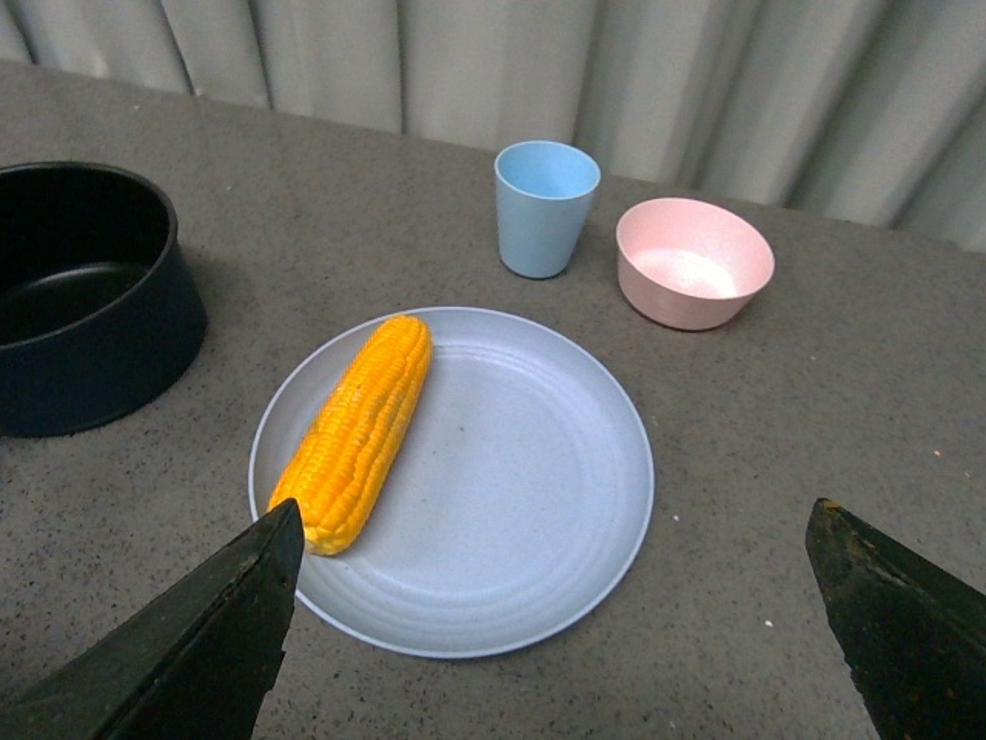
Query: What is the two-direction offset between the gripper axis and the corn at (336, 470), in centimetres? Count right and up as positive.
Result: (-8.6, -12.2)
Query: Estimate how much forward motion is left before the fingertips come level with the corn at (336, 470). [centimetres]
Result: 16.3
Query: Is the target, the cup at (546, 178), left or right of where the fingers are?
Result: right
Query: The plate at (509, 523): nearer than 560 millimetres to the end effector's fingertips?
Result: Yes
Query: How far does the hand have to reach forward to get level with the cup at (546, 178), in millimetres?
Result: 420
